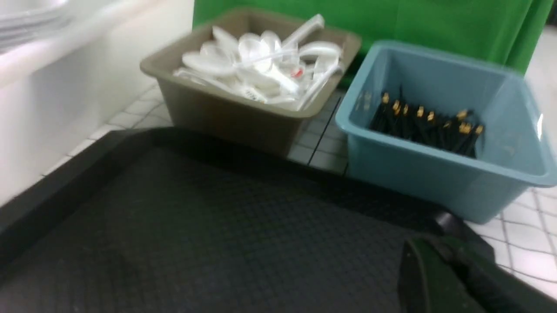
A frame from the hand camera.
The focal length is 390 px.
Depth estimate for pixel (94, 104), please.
51.7 cm
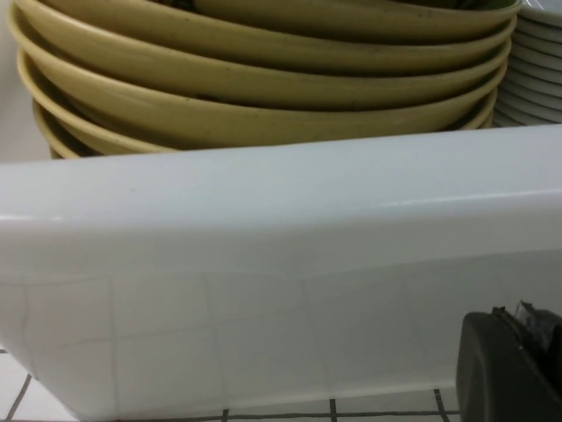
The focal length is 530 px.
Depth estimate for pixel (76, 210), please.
14.7 cm
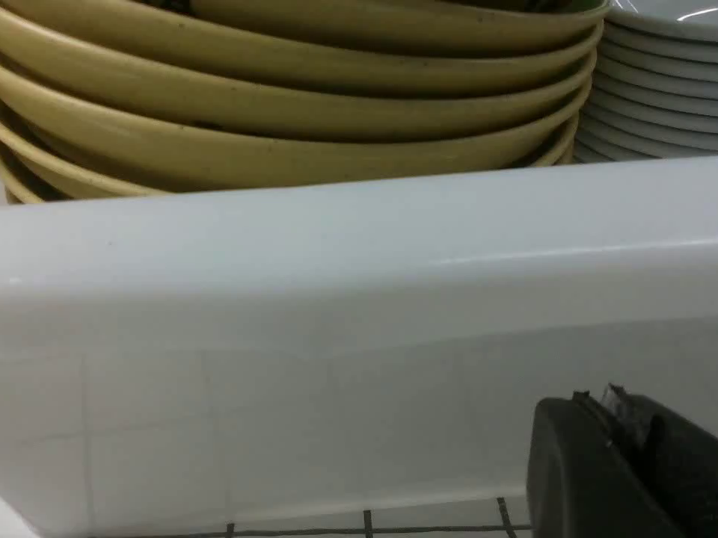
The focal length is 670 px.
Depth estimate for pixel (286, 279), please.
14.1 cm
